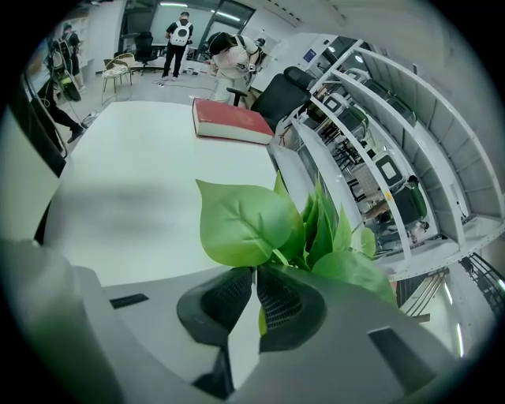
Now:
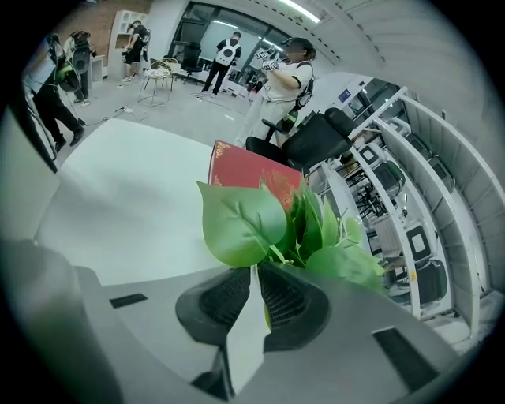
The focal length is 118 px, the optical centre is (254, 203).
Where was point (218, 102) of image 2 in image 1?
[180, 84]
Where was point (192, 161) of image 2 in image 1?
[181, 114]
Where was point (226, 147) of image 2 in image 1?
[202, 101]
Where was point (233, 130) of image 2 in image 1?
hidden
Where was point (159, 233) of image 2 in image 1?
[171, 145]
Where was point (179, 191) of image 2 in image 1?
[178, 127]
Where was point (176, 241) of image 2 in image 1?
[182, 147]
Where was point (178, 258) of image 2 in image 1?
[184, 154]
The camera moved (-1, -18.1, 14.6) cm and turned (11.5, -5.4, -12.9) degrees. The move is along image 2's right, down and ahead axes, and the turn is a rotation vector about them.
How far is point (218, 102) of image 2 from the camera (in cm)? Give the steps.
Match in image 1: (180, 84)
Lens distortion: too large to triangulate
Depth ≈ 244.4 cm
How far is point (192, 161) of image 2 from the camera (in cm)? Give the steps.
Match in image 1: (181, 114)
Lens distortion: too large to triangulate
Depth ≈ 24.1 cm
